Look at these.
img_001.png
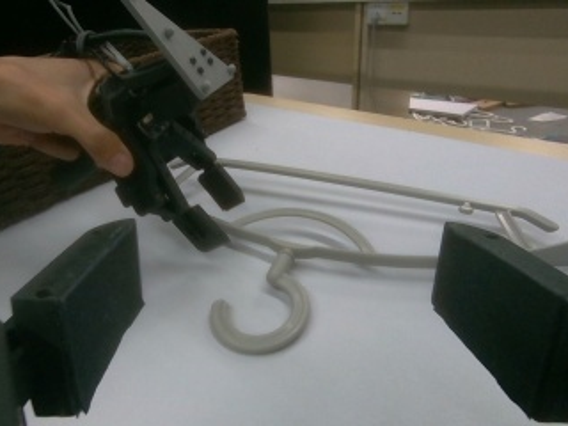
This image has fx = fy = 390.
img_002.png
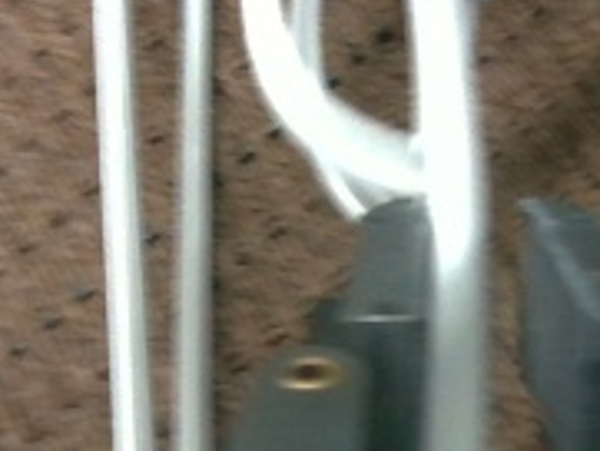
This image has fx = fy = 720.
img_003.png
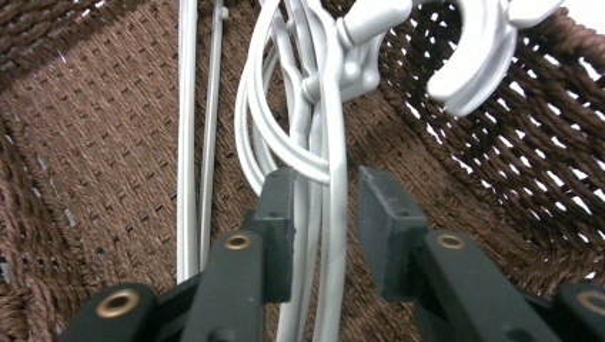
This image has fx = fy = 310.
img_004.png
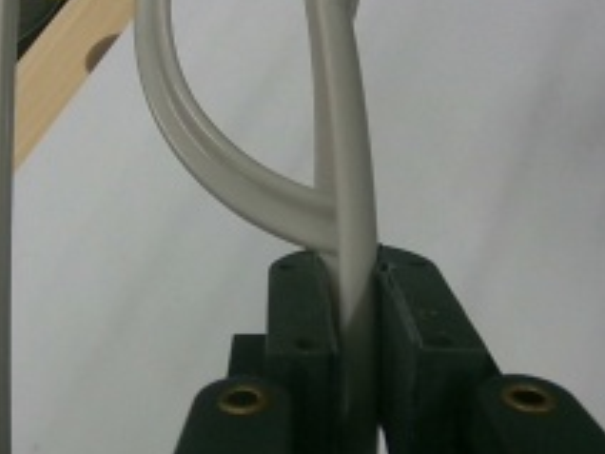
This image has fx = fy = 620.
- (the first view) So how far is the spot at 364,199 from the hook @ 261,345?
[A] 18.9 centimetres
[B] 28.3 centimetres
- A
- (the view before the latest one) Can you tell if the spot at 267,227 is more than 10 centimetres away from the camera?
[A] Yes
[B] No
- B
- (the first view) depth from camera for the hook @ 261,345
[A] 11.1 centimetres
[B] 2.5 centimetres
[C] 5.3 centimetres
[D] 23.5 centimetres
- D
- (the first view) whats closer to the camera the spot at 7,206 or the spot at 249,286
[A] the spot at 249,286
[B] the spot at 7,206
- A
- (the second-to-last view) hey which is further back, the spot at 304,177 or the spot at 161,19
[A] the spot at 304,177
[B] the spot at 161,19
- B
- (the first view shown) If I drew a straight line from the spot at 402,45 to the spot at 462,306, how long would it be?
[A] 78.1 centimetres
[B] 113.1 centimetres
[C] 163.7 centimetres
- C
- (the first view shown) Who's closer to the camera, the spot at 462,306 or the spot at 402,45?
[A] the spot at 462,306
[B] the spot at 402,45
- A
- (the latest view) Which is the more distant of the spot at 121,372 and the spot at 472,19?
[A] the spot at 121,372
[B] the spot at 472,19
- B
